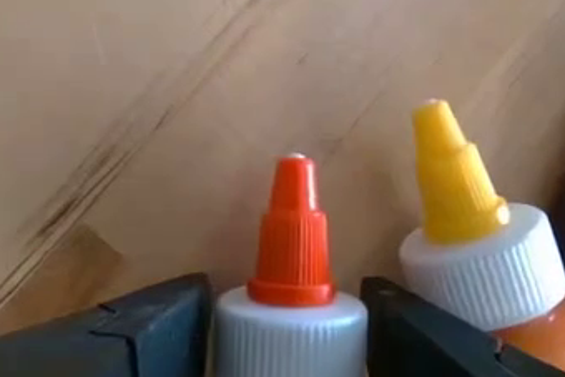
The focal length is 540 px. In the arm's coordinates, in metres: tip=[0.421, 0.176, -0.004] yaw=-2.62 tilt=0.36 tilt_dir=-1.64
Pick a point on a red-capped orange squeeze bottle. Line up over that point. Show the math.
Red-capped orange squeeze bottle: pixel (289, 362)
Where the gripper would land: (291, 298)
Error right in the picture ≈ -0.009 m
Error up in the picture ≈ -0.003 m
Picture right, in the arm's axes = (cos(yaw), sin(yaw)) = (cos(-2.62), sin(-2.62)) = (-0.867, -0.498)
Picture up, in the arm's axes = (-sin(yaw), cos(yaw)) = (0.498, -0.867)
Move = error right × picture right + error up × picture up = -0.009 × (-0.867, -0.498) + (-0.003) × (0.498, -0.867) = (0.006, 0.007) m
Goal = tip + move = (0.421, 0.176) + (0.006, 0.007) = (0.427, 0.183) m
Length of the move = √(0.006² + 0.007²) = 0.009 m
Lined up before the move (within 0.02 m)? 0.009 < 0.02, so yes
